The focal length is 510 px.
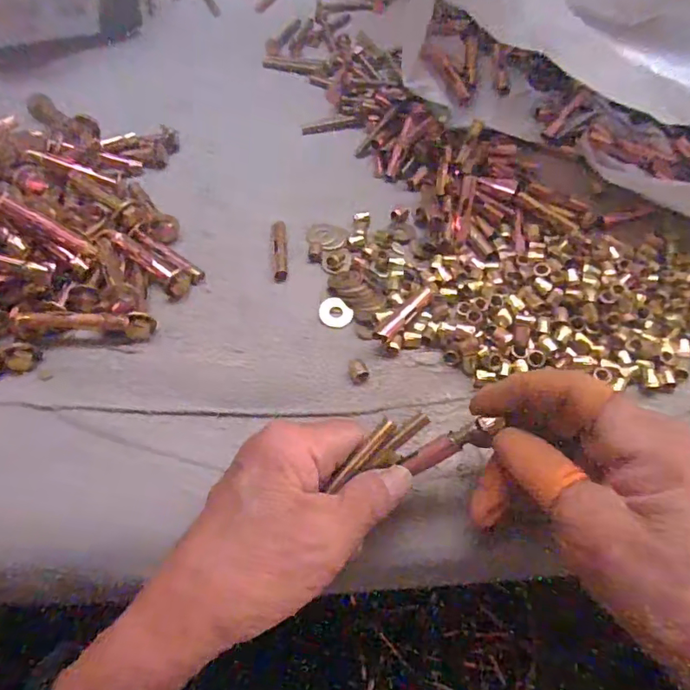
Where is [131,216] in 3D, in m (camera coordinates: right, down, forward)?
(-0.138, -0.083, 0.327)

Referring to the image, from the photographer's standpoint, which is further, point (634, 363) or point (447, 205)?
point (447, 205)

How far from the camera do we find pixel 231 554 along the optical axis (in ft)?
0.600

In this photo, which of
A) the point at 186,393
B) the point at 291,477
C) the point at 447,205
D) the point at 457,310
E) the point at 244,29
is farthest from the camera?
the point at 244,29

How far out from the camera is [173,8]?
20.43 inches

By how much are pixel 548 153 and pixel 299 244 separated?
198mm

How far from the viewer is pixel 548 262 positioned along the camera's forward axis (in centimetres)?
32.0

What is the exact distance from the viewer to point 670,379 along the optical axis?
0.283 metres

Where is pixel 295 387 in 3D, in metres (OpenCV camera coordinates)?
(-0.028, 0.024, 0.287)

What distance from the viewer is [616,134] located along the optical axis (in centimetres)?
37.0

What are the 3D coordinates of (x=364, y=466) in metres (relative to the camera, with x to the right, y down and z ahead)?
(0.009, 0.054, 0.227)

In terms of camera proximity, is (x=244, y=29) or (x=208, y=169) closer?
(x=208, y=169)

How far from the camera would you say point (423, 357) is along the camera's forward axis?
295 mm

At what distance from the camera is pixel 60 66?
1.523 ft

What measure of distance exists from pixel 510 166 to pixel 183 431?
0.288 meters

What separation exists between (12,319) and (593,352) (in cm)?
32.9

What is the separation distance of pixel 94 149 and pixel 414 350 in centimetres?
28.0

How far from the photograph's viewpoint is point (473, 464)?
26.4cm

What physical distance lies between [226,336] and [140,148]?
0.185 metres

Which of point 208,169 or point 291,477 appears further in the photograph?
point 208,169

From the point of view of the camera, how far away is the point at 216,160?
40.3 cm

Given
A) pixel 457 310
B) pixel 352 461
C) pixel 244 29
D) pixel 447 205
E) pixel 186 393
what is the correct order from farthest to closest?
pixel 244 29 > pixel 447 205 > pixel 457 310 > pixel 186 393 > pixel 352 461

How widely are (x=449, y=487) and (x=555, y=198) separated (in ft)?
0.722
